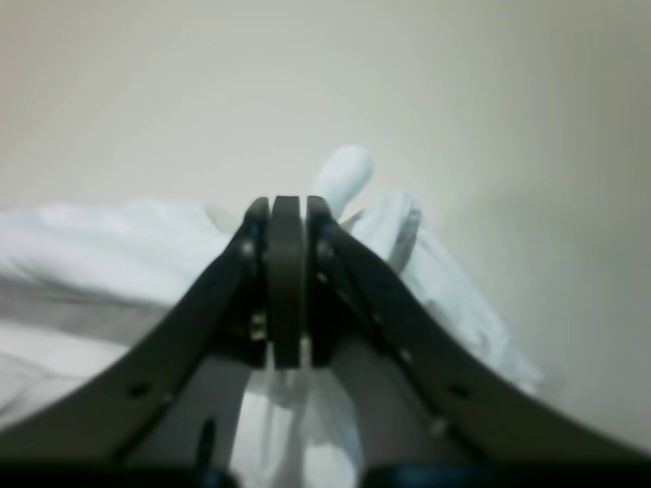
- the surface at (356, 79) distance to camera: 29.9 cm
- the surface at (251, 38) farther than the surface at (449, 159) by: 4.9 cm
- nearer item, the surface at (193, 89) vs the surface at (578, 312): The surface at (578, 312)
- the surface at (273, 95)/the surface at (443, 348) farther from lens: The surface at (273, 95)
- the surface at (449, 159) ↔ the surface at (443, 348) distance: 22.6 cm
